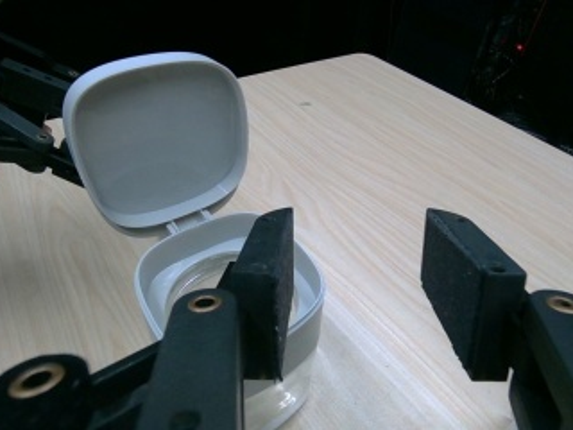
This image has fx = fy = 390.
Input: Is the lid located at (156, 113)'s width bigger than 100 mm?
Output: No
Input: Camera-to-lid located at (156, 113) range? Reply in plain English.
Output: The camera is separated from the lid located at (156, 113) by 165 mm.
